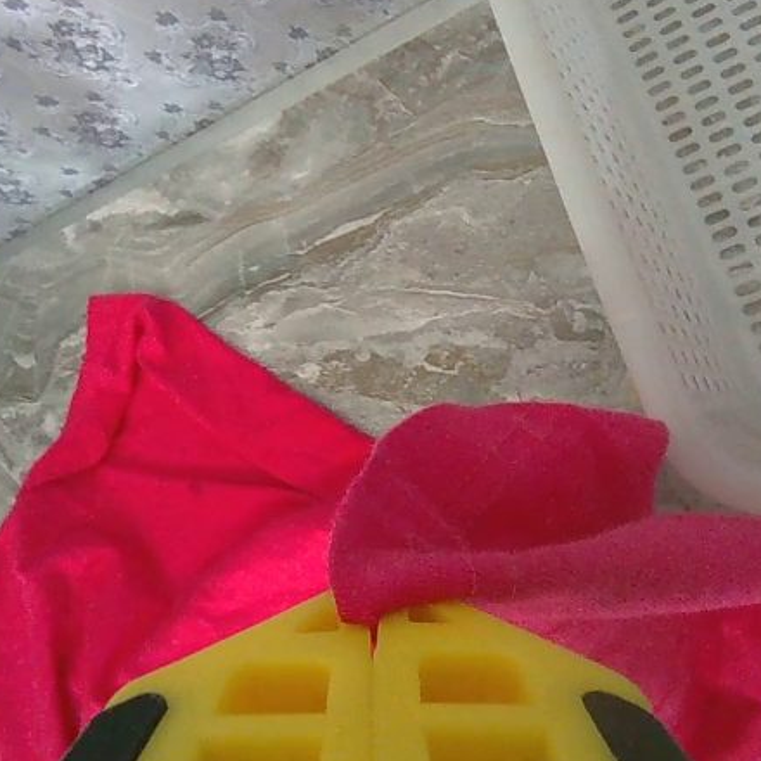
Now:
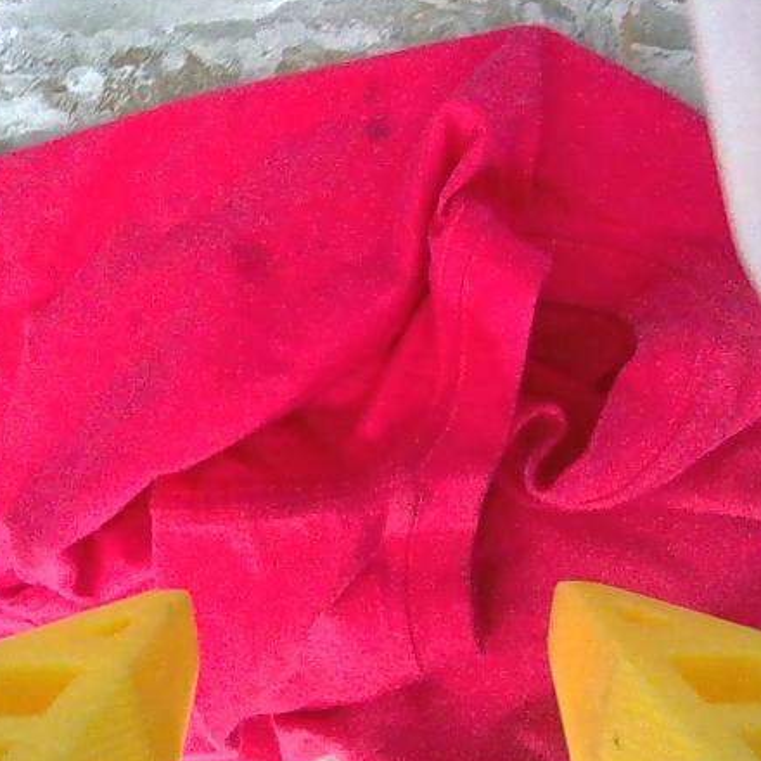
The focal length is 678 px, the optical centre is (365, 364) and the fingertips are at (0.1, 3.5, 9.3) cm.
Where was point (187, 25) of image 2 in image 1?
[371, 336]
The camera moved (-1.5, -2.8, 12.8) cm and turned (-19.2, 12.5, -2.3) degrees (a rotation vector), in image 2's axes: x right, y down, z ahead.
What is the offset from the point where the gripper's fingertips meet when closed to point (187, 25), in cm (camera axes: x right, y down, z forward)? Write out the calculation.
Same point in image 1: (371, 336)
Lens distortion: small
Without the rotation = (371, 336) rotated by (19.2, -12.5, 2.3) degrees = (220, 89)
Parallax in y = 89 − 25 = 64 px
Pixels from centre = 89 − 364 = -275 px
Depth = (focal length × move down − pixels from centre × move ahead) ÷ parallax = (678 × (-2.8) − (-275) × 12.8) ÷ 64 = (-1898.4 − (-3520)) ÷ 64 = 1621.6 ÷ 64 = 25.3 cm
Right of the camera ≈ -6.7 cm
Down from the camera ≈ -12.8 cm
From the fingertips = (right, down, depth) − fingertips = (-6.7, -12.8, 25.3) − (0.1, 3.5, 9.3) = (-6.8, -16.3, 16.0) cm
Between the fingers? no
